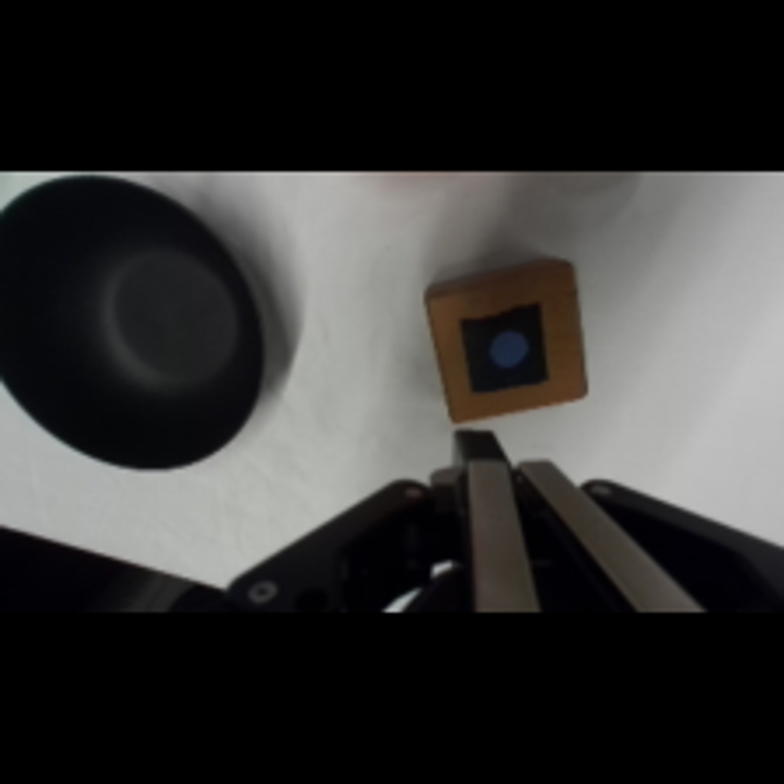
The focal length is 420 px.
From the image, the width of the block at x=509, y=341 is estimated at 80 millimeters.
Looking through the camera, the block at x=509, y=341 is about 243 millimeters away.
